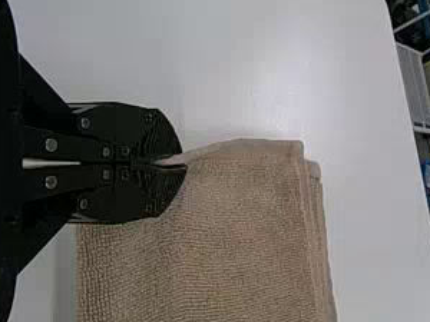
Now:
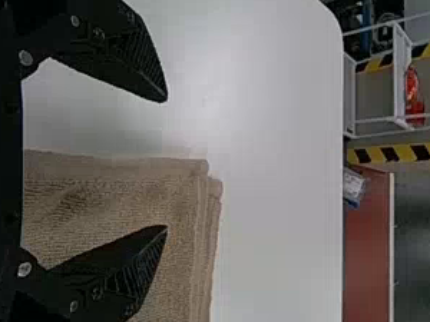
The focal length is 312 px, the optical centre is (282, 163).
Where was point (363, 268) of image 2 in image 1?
out of view
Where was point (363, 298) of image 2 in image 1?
out of view
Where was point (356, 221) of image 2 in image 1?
out of view
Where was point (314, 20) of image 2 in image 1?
out of view
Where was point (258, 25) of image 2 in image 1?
out of view
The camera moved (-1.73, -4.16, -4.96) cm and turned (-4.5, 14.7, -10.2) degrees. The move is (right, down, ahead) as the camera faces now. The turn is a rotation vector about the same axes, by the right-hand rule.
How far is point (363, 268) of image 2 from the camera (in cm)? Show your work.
Match in image 1: out of view, so can't triangulate
Depth by eye ≈ 233.3 cm
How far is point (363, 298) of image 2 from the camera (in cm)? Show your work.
Match in image 1: out of view, so can't triangulate
Depth by eye ≈ 230.8 cm
